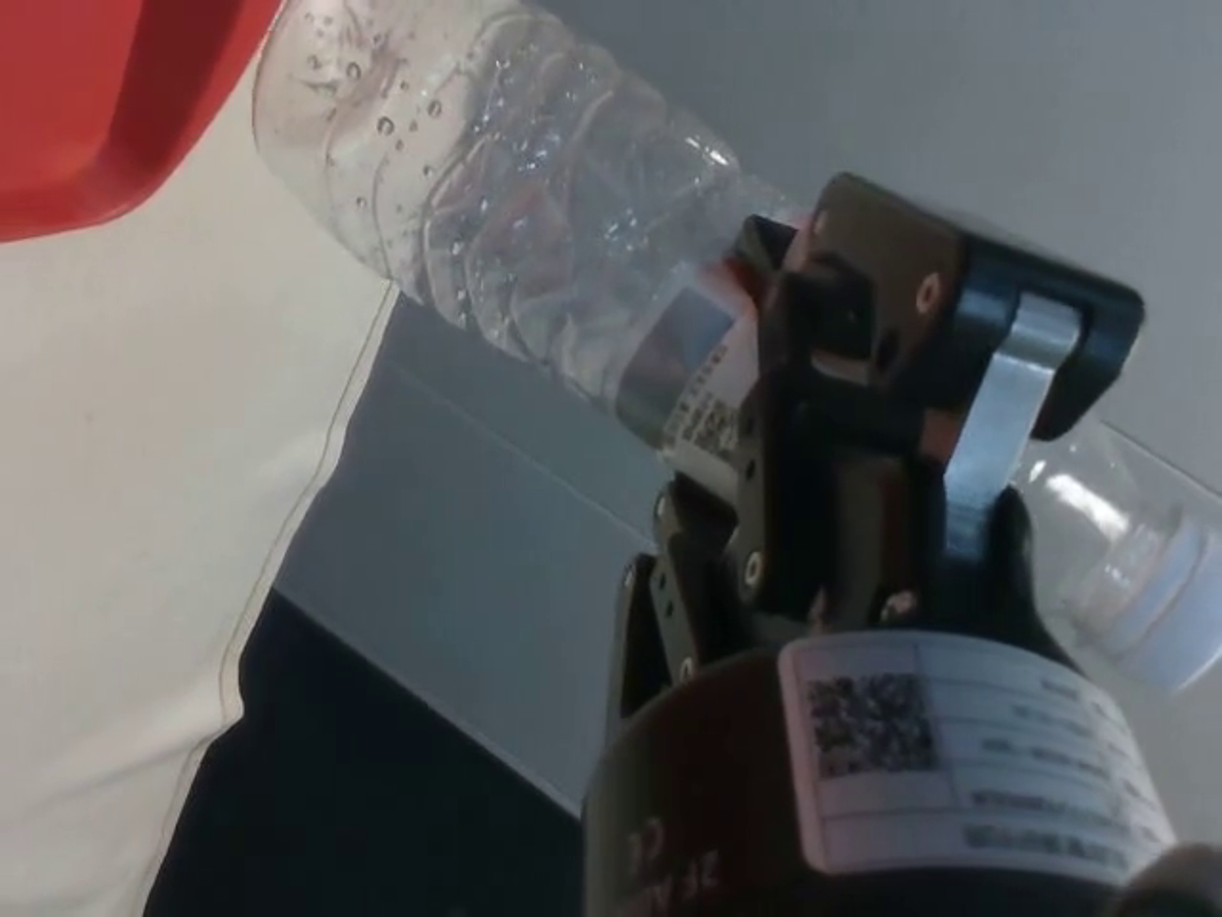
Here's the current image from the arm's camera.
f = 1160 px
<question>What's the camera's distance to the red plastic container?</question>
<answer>Around 38.7 centimetres.</answer>
